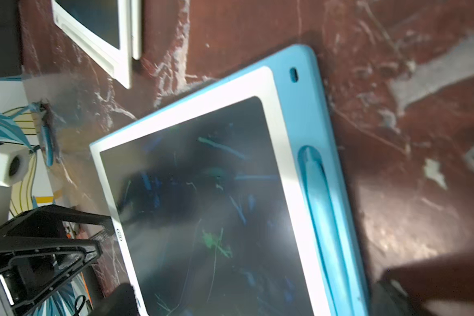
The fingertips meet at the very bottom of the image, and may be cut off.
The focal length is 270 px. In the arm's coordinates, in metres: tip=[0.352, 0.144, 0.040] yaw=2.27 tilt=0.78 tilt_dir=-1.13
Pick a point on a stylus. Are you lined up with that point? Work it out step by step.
Stylus: pixel (323, 217)
Where the gripper would land, going straight down: (298, 256)
Gap right in the image: about 0.011 m
Gap up in the image: about 0.022 m
Image right, in the arm's axes = (cos(yaw), sin(yaw)) = (cos(2.27), sin(2.27)) = (-0.644, 0.765)
Image up, in the arm's axes = (-sin(yaw), cos(yaw)) = (-0.765, -0.644)
Move = gap right * image right + gap up * image up = 0.011 * (-0.644, 0.765) + 0.022 * (-0.765, -0.644) = (-0.024, -0.006) m
New position = tip + move = (0.352, 0.144) + (-0.024, -0.006) = (0.328, 0.138) m
Distance to move = sqrt((-0.024)^2 + (-0.006)^2) = 0.025 m
Lined up (within 0.02 m)? 0.025 >= 0.02, so no
